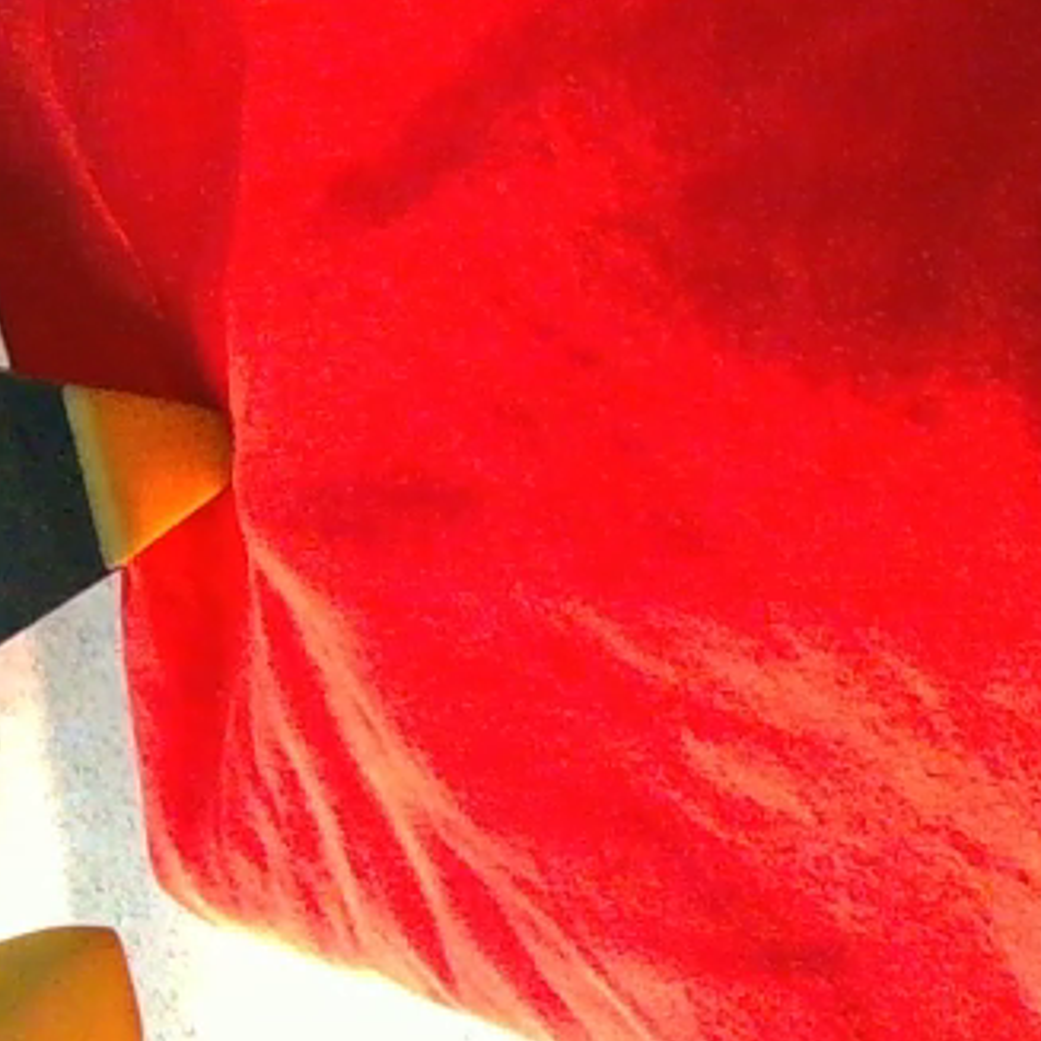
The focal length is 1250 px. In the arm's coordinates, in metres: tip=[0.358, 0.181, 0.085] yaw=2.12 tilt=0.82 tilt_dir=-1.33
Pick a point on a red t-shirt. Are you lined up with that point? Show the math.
Red t-shirt: pixel (740, 383)
Spot straight below the gripper: (997, 770)
Gap right in the picture ≈ -0.035 m
Gap up in the picture ≈ 0.037 m
Picture right, in the arm's axes = (cos(yaw), sin(yaw)) = (cos(2.12), sin(2.12)) = (-0.522, 0.853)
Picture up, in the arm's axes = (-sin(yaw), cos(yaw)) = (-0.853, -0.522)
Move = gap right × picture right + gap up × picture up = -0.035 × (-0.522, 0.853) + 0.037 × (-0.853, -0.522) = (-0.013, -0.049) m
Goal = tip + move = (0.358, 0.181) + (-0.013, -0.049) = (0.345, 0.132) m
Length of the move = √((-0.013)² + (-0.049)²) = 0.051 m
Lined up (within 0.02 m)? 0.051 ≥ 0.02, so no
